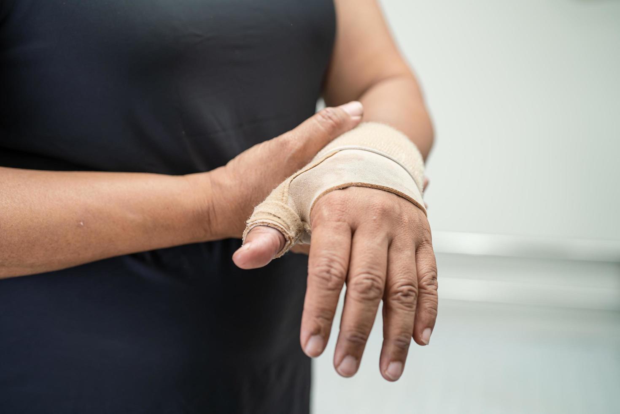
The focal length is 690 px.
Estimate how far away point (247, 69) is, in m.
0.558
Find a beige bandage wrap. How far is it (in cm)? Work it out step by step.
Position in the image: (341, 172)
Edge pixels: (245, 227), (414, 145)
Span in the image = sqrt((414 - 245)^2 + (227 - 145)^2) = 188 px
Real span: about 12.5 cm
Depth = focal length * real span / span in the image = 690 * 12.5 / 188 = 45.9 cm
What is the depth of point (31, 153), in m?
0.504
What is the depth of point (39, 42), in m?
0.472
